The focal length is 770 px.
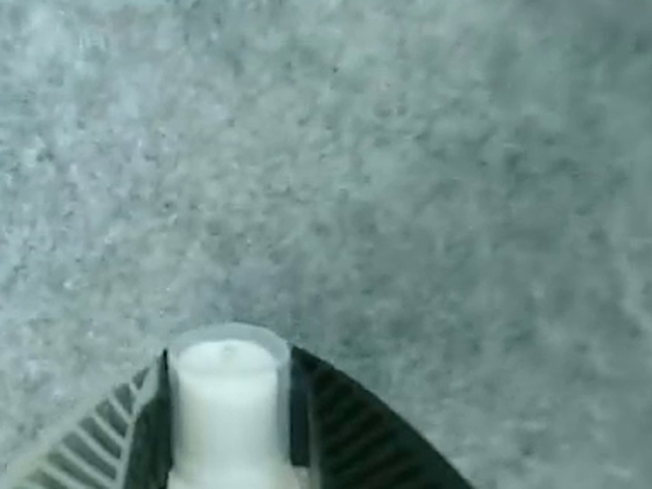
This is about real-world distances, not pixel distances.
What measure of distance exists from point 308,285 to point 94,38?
0.057 m

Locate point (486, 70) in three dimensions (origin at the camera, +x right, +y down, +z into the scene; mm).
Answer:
(28, -30, 138)

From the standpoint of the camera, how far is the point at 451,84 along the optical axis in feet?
0.453

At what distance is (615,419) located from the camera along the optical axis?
0.161m

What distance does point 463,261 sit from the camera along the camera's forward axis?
147 millimetres

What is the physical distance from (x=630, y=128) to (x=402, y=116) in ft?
0.137

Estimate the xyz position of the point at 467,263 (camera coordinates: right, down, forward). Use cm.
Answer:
(2.7, 0.4, 14.8)

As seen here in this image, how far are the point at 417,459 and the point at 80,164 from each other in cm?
7.7

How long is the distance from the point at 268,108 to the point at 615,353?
0.277 ft

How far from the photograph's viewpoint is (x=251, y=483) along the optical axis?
123mm

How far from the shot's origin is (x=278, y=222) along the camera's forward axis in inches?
5.55

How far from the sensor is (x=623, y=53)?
0.140 m

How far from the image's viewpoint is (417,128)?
140 mm

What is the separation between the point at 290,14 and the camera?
13.2cm

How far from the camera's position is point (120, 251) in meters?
0.139

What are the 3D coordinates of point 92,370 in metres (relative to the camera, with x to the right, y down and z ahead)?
(-0.045, 0.024, 0.144)

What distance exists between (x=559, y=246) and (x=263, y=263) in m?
0.056

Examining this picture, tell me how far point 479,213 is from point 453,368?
0.032 meters
